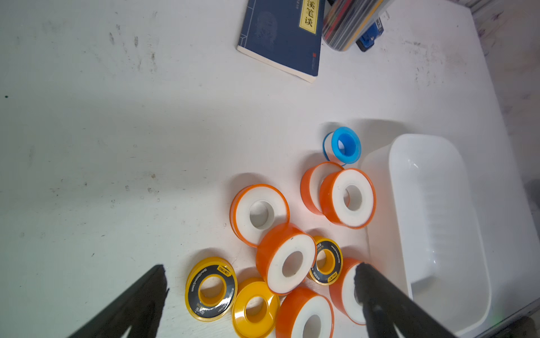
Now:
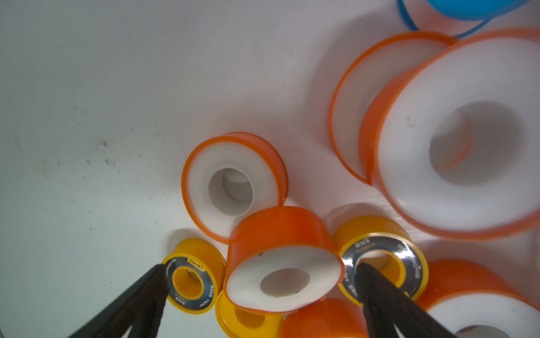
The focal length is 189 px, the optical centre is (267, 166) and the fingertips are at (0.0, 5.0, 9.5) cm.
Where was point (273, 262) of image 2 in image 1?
[294, 245]
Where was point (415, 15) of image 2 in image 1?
[329, 156]
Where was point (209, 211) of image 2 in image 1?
[247, 226]
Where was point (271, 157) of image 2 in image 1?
[283, 198]
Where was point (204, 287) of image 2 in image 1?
[226, 290]
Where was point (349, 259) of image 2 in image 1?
[314, 255]
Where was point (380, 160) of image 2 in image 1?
[331, 199]
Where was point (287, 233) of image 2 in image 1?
[298, 230]
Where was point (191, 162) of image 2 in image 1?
[243, 195]
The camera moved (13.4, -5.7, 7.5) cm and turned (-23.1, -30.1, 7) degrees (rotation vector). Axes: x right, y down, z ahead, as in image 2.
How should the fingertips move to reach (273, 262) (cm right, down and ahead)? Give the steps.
Same point in image 1: (294, 245)
Lens distortion: small
Without the rotation = (294, 245) rotated by (23.1, 30.1, -7) degrees = (416, 161)
Disparity in x = 416 - 273 = 143 px
Pixels from centre = 416 - 267 = 149 px
Depth = (focal length * move right - pixels from centre * move ahead) / disparity = (189 * 13.4 - 149 * 7.5) / 143 = (2532.6 - 1117.5) / 143 = 1415.1 / 143 = 9.9 cm
Right of the camera: about 0.3 cm
Down from the camera: about 4.6 cm
Offset = (right, down, depth) - fingertips = (0.3, 4.6, 9.9) - (0.0, 5.0, 9.5) = (0.3, -0.4, 0.4) cm
Would closing now pinch that exact spot? yes
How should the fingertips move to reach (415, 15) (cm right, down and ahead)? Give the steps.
Same point in image 1: (329, 156)
Lens distortion: small
Without the rotation = (329, 156) rotated by (23.1, 30.1, -7) degrees = (497, 23)
Disparity in x = 497 - 415 = 82 px
Pixels from centre = 497 - 267 = 230 px
Depth = (focal length * move right - pixels from centre * move ahead) / disparity = (189 * 13.4 - 230 * 7.5) / 82 = (2532.6 - 1725) / 82 = 807.6 / 82 = 9.8 cm
Right of the camera: about 7.7 cm
Down from the camera: about -7.3 cm
Offset = (right, down, depth) - fingertips = (7.7, -7.3, 9.8) - (0.0, 5.0, 9.5) = (7.7, -12.3, 0.3) cm
Would closing now pinch that exact spot? no
